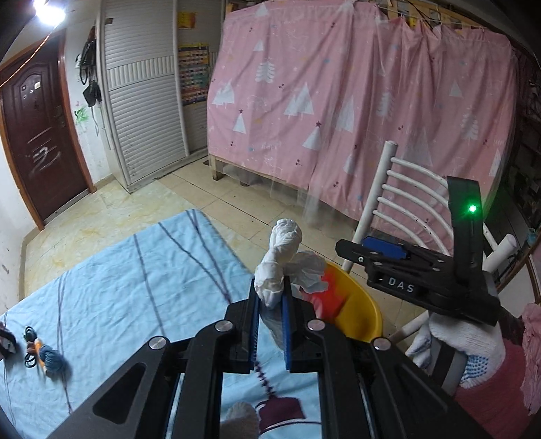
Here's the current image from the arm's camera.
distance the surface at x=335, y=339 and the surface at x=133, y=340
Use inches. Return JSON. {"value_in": 8.6}
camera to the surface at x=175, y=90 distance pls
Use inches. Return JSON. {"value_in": 64.9}
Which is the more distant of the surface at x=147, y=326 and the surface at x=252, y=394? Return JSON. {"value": "surface at x=147, y=326"}
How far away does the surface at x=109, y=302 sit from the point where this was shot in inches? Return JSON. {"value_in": 7.8}
